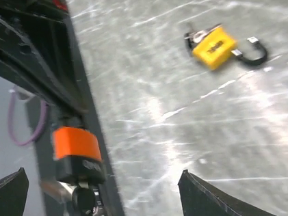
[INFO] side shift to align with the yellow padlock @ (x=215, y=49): 5.6 in right
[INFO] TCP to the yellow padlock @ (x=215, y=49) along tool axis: 9.8 in
